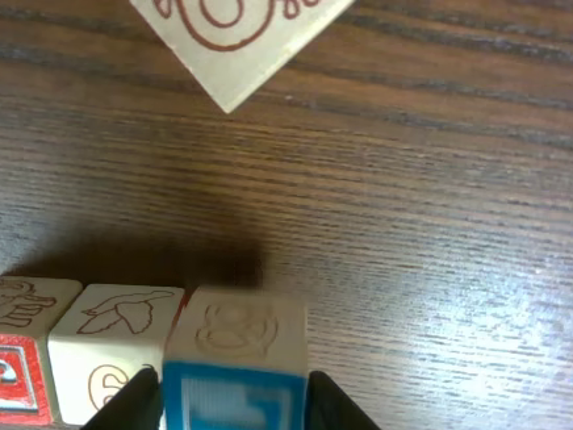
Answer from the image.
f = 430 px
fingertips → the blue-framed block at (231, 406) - 0.006 m
